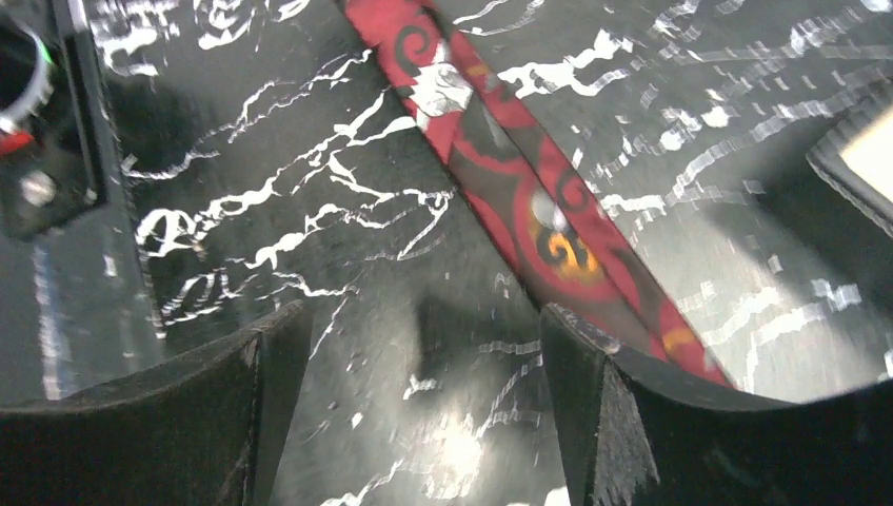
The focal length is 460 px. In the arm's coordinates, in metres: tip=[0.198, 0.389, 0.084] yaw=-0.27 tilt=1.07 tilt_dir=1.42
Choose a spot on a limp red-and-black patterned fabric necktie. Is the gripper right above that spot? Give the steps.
Limp red-and-black patterned fabric necktie: at (566, 250)
Where the gripper would land: (458, 322)
Offset right in the picture ≈ 0.050 m
Offset up in the picture ≈ 0.029 m
Picture right, in the arm's axes = (cos(yaw), sin(yaw)) = (cos(-0.27), sin(-0.27)) = (0.964, -0.267)
Picture up, in the arm's axes = (-sin(yaw), cos(yaw)) = (0.267, 0.964)
Move = offset right × picture right + offset up × picture up = 0.050 × (0.964, -0.267) + 0.029 × (0.267, 0.964) = (0.056, 0.015) m
Goal = tip + move = (0.198, 0.389) + (0.056, 0.015) = (0.254, 0.404) m
Length of the move = √(0.056² + 0.015²) = 0.058 m
Lined up (within 0.02 m)? 0.058 ≥ 0.02, so no
